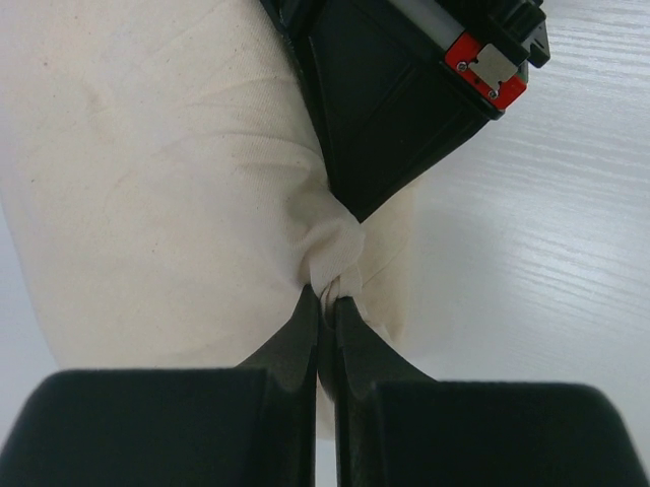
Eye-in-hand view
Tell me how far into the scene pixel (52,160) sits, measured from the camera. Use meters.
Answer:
0.233 m.
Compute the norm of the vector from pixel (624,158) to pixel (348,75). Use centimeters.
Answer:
13.2 cm.
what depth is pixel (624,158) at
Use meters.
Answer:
0.171 m.
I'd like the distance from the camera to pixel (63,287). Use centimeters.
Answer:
26.7 cm.
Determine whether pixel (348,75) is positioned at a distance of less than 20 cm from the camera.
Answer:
Yes.
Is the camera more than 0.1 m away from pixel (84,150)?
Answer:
Yes.
